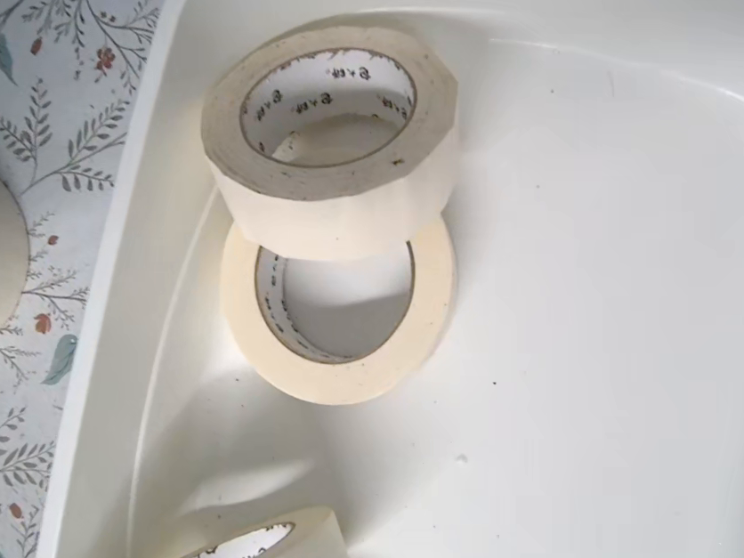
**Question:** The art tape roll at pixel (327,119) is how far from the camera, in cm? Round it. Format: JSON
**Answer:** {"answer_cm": 31}

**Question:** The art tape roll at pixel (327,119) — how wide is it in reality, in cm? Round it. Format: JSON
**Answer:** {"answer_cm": 11}

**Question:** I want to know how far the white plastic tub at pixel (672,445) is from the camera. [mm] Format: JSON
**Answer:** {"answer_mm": 304}

